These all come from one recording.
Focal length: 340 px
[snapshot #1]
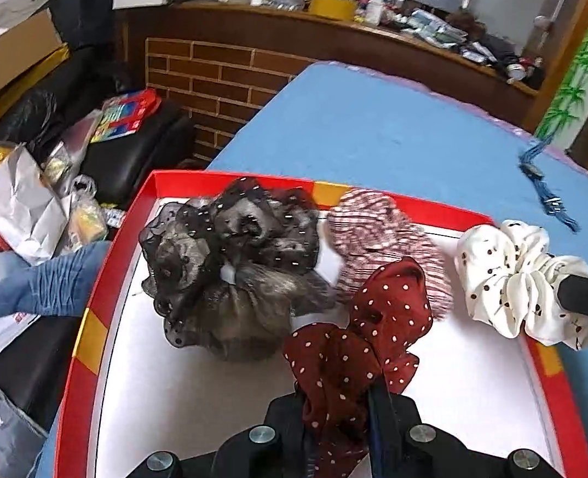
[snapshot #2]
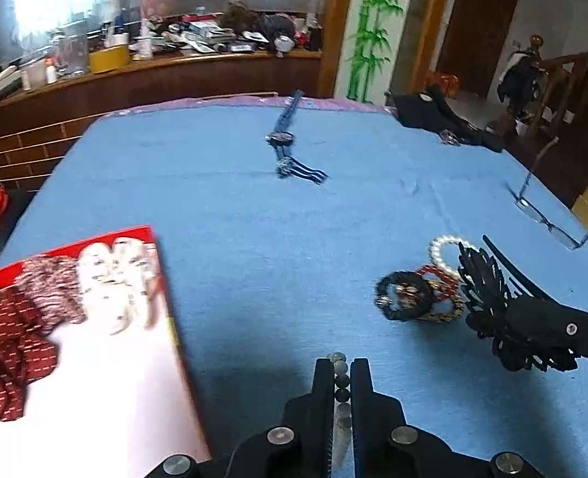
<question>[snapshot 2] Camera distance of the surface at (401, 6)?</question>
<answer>79.5 cm</answer>
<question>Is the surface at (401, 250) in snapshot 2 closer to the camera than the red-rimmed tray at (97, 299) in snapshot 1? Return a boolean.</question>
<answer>false</answer>
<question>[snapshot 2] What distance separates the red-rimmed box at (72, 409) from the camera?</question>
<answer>18.7 cm</answer>
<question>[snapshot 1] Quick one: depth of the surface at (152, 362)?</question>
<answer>14.9 cm</answer>
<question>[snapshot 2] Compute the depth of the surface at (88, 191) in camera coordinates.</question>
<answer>40.6 cm</answer>
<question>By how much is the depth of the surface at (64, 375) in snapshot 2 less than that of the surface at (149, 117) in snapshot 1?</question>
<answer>58.9 cm</answer>
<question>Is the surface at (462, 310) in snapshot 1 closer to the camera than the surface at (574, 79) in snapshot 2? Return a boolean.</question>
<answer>true</answer>
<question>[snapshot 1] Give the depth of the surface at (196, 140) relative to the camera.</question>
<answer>100.3 cm</answer>
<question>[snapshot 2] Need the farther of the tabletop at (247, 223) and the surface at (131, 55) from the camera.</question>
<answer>the surface at (131, 55)</answer>
